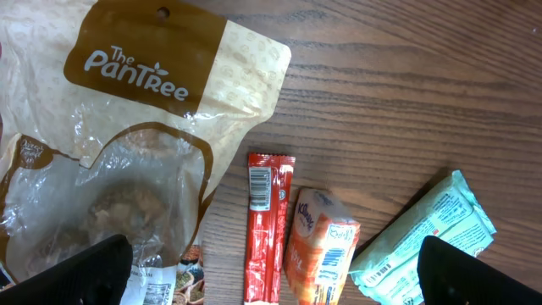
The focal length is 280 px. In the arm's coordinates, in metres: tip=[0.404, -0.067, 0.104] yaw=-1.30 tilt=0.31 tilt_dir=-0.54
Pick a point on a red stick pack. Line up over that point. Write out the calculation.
Red stick pack: at (269, 168)
Going straight down, the gripper lands at: (235, 163)
Error right in the image ≈ 0.023 m
Error up in the image ≈ -0.002 m
Image right, in the arm's axes = (cos(yaw), sin(yaw)) = (cos(-1.30), sin(-1.30)) = (0.267, -0.964)
Image up, in the arm's axes = (-sin(yaw), cos(yaw)) = (0.964, 0.267)
Move = error right × image right + error up × image up = 0.023 × (0.267, -0.964) + (-0.002) × (0.964, 0.267) = (0.004, -0.023) m
New position = tip + move = (0.404, -0.067) + (0.004, -0.023) = (0.408, -0.090) m
Distance to move = √(0.004² + (-0.023)²) = 0.023 m
Lined up before moving (within 0.02 m)? 0.023 ≥ 0.02, so no
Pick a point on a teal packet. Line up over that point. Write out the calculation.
Teal packet: at (446, 216)
Going straight down, the gripper lands at: (235, 163)
Error right in the image ≈ 0.169 m
Error up in the image ≈ -0.047 m
Image right, in the arm's axes = (cos(yaw), sin(yaw)) = (cos(-1.30), sin(-1.30)) = (0.267, -0.964)
Image up, in the arm's axes = (-sin(yaw), cos(yaw)) = (0.964, 0.267)
Move = error right × image right + error up × image up = 0.169 × (0.267, -0.964) + (-0.047) × (0.964, 0.267) = (0.000, -0.175) m
New position = tip + move = (0.404, -0.067) + (0.000, -0.175) = (0.404, -0.242) m
Distance to move = √(0.000² + (-0.175)²) = 0.175 m
Lined up before moving (within 0.02 m)? 0.175 ≥ 0.02, so no
